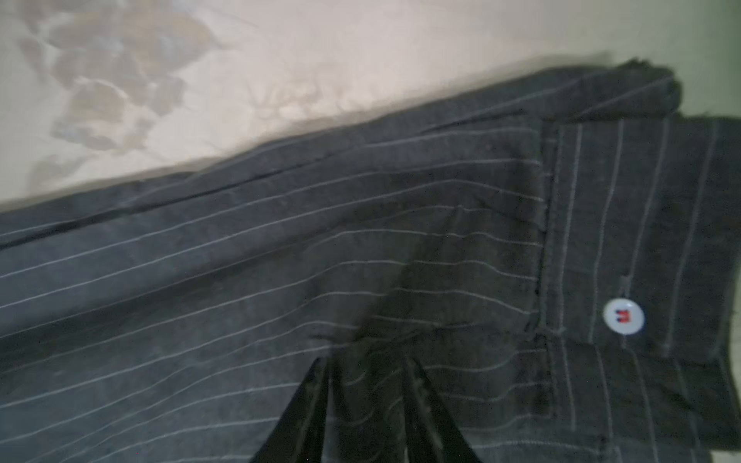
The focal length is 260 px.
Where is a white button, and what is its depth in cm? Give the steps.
Location: (623, 316)
Edge pixels: (615, 332), (631, 301)
Apparent size = sqrt((631 - 615)^2 + (332 - 301)^2) = 35 px
True size: about 1.2 cm
Depth = focal length * true size / apparent size = 260 * 1.2 / 35 = 8.9 cm
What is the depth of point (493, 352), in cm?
9.8
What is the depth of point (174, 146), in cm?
12.6
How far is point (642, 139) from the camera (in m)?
0.094
